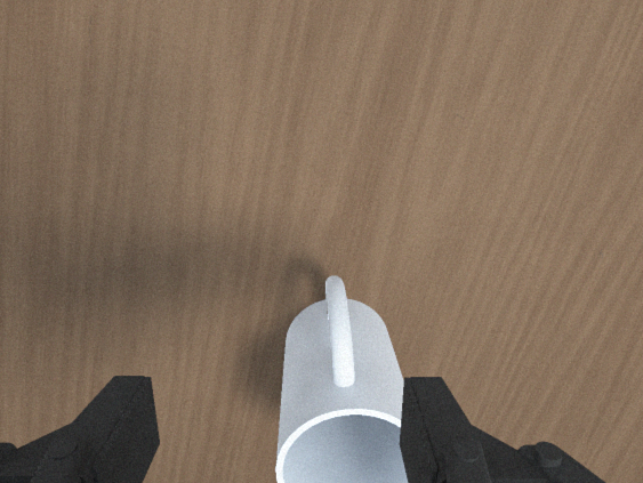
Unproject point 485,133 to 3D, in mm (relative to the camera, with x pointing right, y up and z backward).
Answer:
(94, 62, -261)

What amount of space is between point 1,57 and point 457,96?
0.812ft

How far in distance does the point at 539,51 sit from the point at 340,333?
0.187 metres

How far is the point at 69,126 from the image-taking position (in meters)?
0.252

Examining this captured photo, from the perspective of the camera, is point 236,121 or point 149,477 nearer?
point 236,121

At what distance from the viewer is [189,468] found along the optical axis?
13.28 inches

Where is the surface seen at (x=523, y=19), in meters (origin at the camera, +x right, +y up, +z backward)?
(0.107, 0.118, -0.241)

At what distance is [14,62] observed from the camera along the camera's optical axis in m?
0.240

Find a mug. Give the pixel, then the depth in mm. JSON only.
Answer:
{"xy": [347, 445], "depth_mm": 262}

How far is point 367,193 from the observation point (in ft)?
0.888

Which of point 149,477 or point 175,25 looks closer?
point 175,25

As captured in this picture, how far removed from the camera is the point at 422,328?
11.92 inches

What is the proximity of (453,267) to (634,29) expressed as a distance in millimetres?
161

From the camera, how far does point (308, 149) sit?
261mm

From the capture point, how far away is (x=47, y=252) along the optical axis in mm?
277

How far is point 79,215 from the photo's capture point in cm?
26.9

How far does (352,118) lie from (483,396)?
8.51 inches
